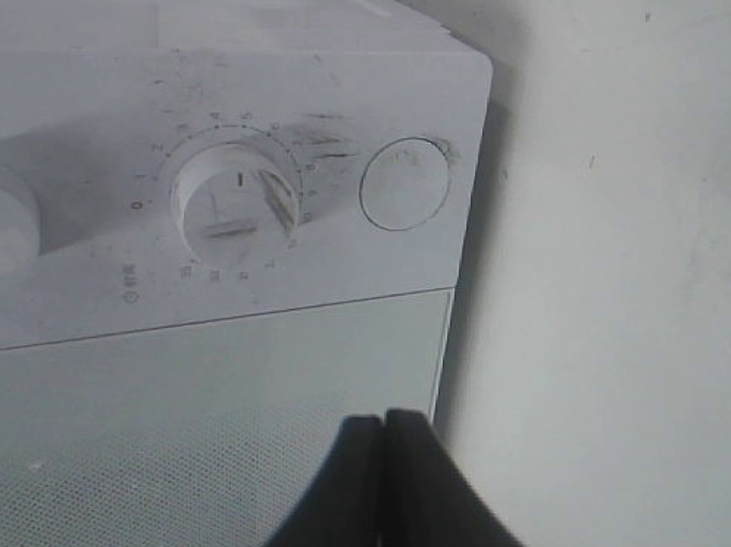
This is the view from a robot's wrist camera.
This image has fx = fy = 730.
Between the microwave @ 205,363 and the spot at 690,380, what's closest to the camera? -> spot at 690,380
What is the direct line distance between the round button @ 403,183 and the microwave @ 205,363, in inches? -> 3.8
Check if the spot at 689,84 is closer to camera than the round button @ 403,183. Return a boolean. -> true
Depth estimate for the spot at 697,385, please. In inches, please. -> 8.1
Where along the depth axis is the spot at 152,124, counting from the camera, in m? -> 0.216
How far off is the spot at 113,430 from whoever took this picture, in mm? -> 264
